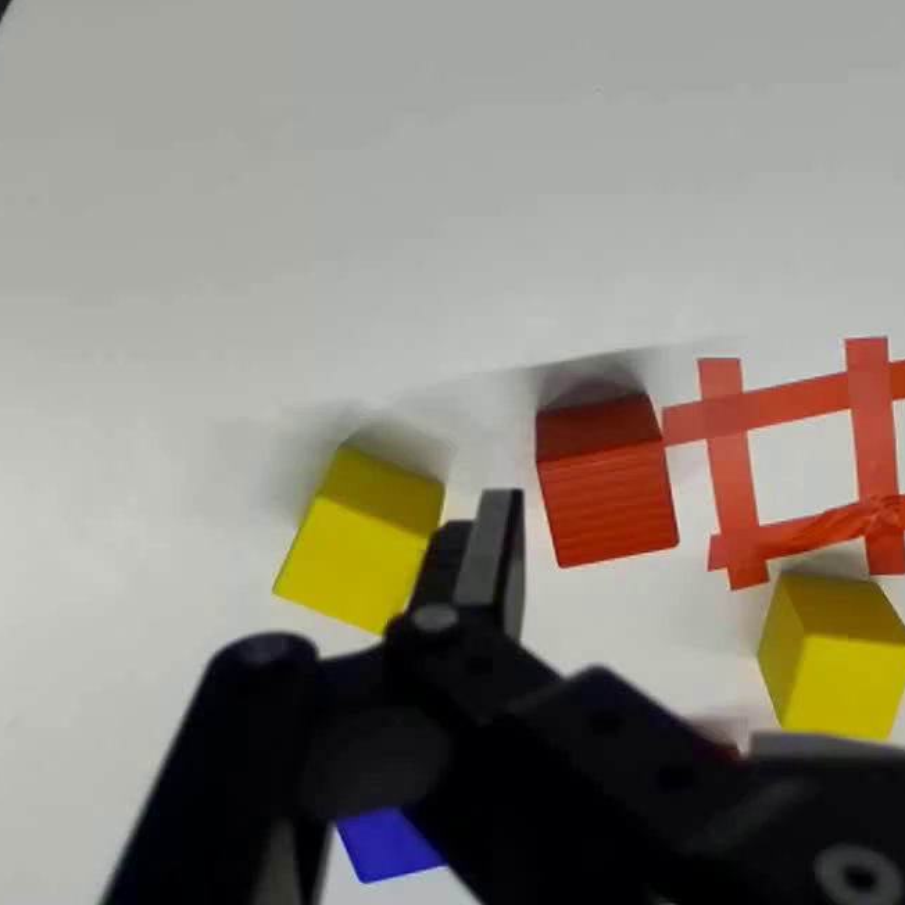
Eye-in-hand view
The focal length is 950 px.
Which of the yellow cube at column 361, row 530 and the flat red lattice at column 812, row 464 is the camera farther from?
the flat red lattice
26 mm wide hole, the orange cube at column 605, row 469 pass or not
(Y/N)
N
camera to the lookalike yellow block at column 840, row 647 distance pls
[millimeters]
397 mm
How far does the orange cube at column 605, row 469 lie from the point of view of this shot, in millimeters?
360 mm
